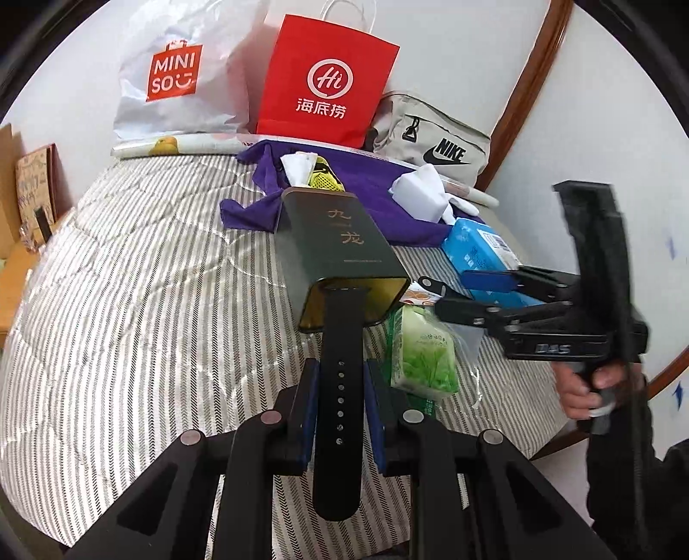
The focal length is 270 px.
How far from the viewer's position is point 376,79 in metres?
0.377

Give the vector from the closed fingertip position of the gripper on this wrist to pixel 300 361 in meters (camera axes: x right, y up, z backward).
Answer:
(-0.029, -0.011, -0.060)

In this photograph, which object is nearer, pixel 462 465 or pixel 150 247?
pixel 462 465

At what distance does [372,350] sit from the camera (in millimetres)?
215

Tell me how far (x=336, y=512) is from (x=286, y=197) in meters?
0.230

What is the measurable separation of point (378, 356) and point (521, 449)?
0.611 feet

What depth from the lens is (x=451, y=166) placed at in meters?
0.529

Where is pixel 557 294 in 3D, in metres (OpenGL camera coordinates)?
(0.184, 0.004, -0.168)

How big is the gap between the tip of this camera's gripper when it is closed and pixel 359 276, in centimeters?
6.6

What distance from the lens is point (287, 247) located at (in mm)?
217

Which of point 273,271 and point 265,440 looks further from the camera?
point 273,271

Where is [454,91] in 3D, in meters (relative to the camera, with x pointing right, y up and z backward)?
(0.316, 0.577, -0.514)

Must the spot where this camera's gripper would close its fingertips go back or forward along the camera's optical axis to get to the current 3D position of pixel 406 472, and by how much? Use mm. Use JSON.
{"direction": "back", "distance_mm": 64}

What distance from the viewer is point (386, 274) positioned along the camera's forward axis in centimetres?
18.2

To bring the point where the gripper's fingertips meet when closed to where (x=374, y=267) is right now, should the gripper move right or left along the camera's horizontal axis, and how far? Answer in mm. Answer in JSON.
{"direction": "right", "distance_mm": 24}

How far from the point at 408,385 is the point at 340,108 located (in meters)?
0.494

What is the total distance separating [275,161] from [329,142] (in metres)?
0.179

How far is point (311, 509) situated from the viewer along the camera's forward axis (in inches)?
4.91

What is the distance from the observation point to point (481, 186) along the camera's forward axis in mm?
762

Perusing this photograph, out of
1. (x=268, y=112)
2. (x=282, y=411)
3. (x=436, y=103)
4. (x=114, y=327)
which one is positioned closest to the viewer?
(x=282, y=411)

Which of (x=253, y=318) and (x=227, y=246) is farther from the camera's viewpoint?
(x=227, y=246)

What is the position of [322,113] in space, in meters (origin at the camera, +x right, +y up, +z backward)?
(-0.034, 0.356, -0.415)

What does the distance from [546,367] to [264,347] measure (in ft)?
1.196

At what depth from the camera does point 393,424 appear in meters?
0.077

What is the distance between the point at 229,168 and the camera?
13.41 inches

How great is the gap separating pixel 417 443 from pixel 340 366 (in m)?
0.057

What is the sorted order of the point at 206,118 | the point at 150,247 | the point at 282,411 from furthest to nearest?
the point at 206,118
the point at 150,247
the point at 282,411
